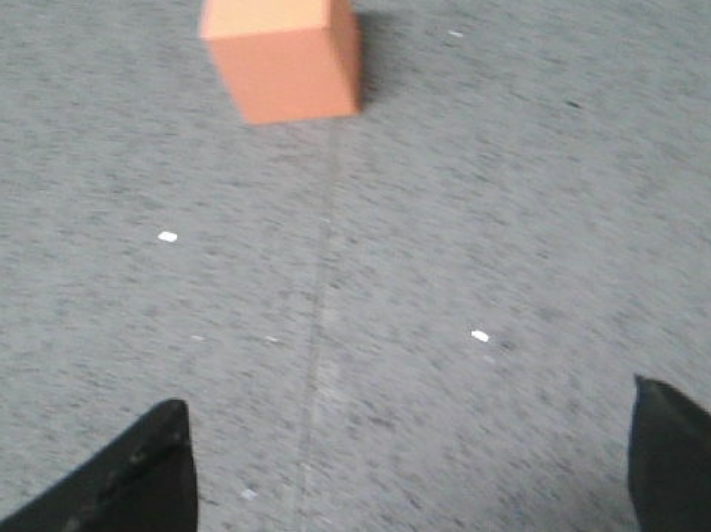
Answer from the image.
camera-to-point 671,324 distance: 0.30 m
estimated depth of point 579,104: 0.36 m
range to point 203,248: 0.36 m
